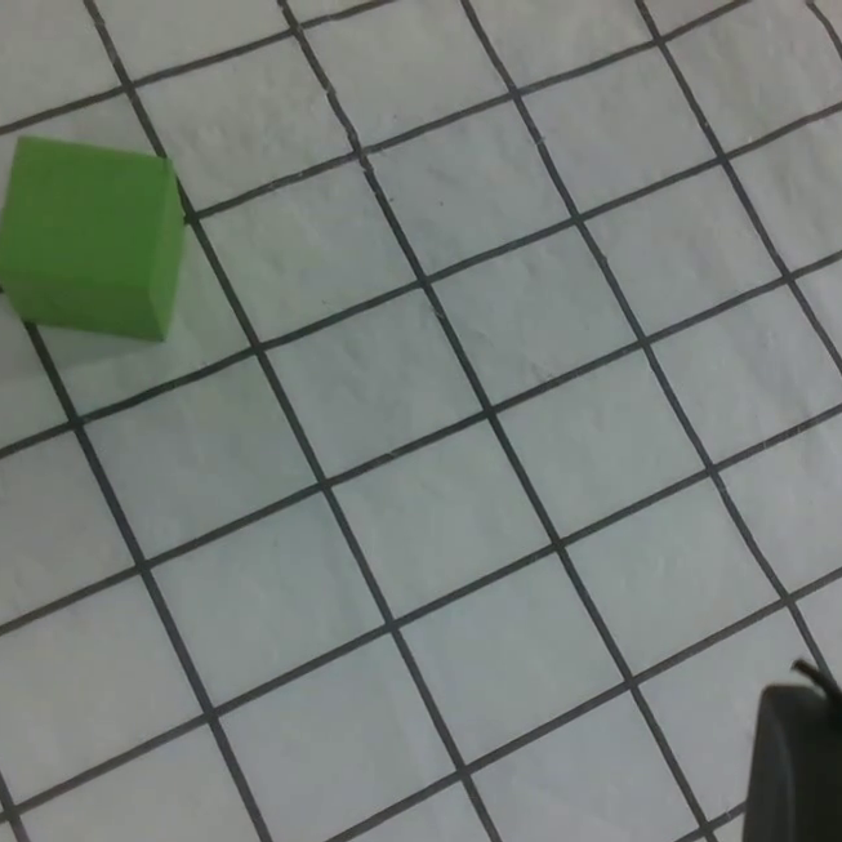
Would a ruler show the green cube as wider than 0.018 m?
Yes

